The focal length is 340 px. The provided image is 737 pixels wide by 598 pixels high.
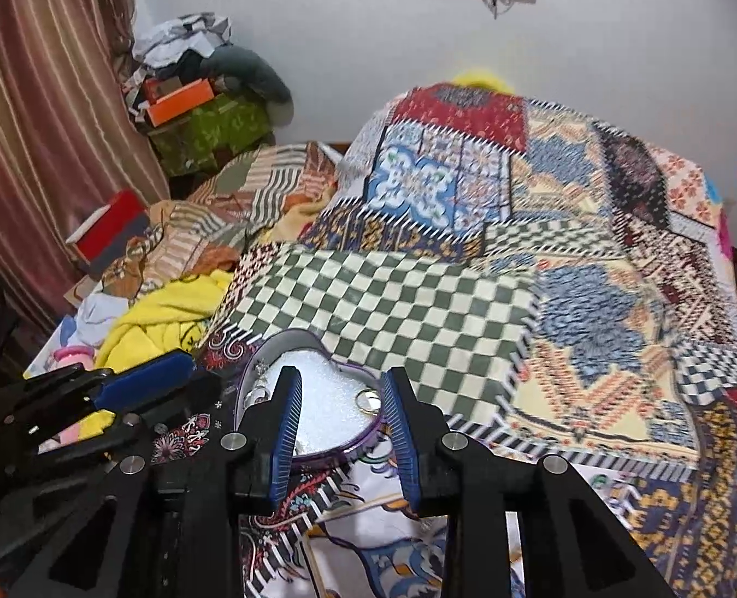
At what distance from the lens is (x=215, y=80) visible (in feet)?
3.54

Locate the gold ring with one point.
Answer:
(367,401)

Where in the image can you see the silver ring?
[258,395]

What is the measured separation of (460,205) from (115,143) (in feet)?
5.28

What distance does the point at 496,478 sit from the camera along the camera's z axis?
0.216 ft

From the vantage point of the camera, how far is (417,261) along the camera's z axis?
28.4cm

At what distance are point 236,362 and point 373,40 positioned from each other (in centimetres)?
133.5

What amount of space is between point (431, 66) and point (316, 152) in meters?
0.67

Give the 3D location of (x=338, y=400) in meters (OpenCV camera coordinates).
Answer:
(-0.019, 0.067, 0.214)

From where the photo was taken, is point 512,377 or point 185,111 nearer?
point 512,377

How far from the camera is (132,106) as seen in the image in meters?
1.12

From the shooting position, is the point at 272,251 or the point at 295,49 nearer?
the point at 272,251

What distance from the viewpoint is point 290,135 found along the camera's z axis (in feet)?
5.09

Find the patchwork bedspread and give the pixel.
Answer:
[541,262]

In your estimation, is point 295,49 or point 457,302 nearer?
point 457,302

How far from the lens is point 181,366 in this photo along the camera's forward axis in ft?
0.49

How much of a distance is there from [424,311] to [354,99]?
4.489ft

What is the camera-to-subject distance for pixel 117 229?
0.83 metres

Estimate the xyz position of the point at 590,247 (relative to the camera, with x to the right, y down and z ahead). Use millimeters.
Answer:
(251, -56, 317)

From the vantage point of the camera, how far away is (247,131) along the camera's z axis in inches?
53.04
